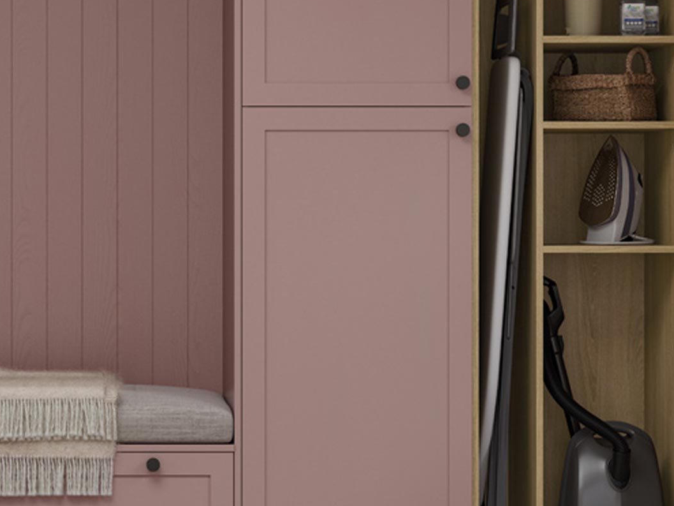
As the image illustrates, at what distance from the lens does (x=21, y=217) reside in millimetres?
3818

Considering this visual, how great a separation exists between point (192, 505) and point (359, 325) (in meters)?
0.63

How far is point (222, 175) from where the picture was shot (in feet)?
12.7

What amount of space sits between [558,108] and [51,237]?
1528 mm

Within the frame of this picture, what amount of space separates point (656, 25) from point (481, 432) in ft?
3.93

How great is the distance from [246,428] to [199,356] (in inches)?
24.1

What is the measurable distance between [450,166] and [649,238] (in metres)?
0.69

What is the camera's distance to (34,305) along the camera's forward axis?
12.5ft

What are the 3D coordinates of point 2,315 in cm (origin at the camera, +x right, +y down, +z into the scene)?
(-100, 19, 381)

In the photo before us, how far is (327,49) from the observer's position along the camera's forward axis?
3312 millimetres

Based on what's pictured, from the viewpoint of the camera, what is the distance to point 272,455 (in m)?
3.30

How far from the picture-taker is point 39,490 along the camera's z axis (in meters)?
3.24

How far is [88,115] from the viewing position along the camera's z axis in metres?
3.84

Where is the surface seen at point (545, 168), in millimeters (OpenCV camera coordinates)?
(610, -246, 3773)

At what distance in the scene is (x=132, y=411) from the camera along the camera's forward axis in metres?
3.30

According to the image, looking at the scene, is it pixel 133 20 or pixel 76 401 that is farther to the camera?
pixel 133 20

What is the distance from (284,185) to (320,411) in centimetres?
59

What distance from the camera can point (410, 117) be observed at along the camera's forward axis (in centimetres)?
332

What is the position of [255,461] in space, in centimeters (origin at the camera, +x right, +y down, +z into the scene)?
(-21, 54, 330)

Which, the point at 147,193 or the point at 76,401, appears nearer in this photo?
the point at 76,401
